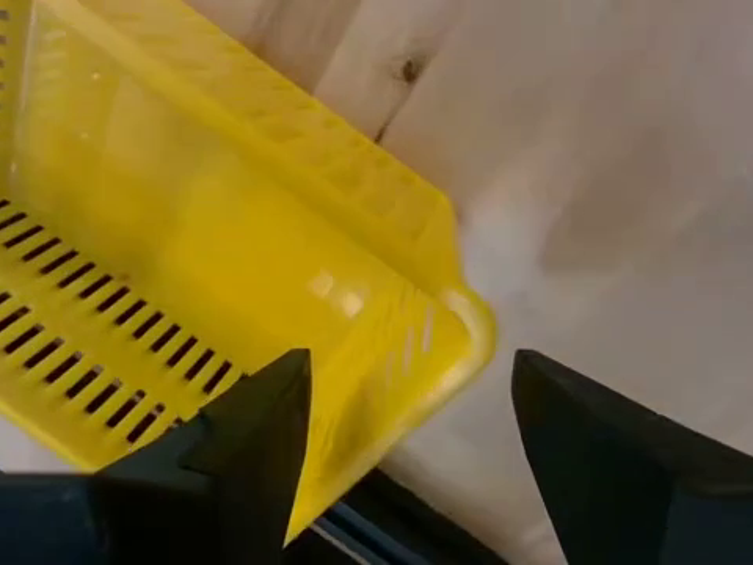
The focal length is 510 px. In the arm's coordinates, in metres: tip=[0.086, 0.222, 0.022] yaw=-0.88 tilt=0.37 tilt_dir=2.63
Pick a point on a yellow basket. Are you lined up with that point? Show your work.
Yellow basket: at (167, 269)
Spot straight below the gripper: (461, 286)
Error right in the image ≈ -0.099 m
Error up in the image ≈ -0.005 m (measured in the arm's xy plane; from this camera angle, the point appears above the landing spot)
Image right, in the arm's axes = (cos(yaw), sin(yaw)) = (cos(-0.88), sin(-0.88)) = (0.637, -0.771)
Image up, in the arm's axes = (-sin(yaw), cos(yaw)) = (0.771, 0.637)
Move = error right · image right + error up · image up = -0.099 · (0.637, -0.771) + (-0.005) · (0.771, 0.637) = (-0.067, 0.073) m
Goal = tip + move = (0.086, 0.222) + (-0.067, 0.073) = (0.019, 0.295) m
Distance to move = √((-0.067)² + 0.073²) = 0.099 m
Lined up (within 0.02 m)? 0.099 ≥ 0.02, so no
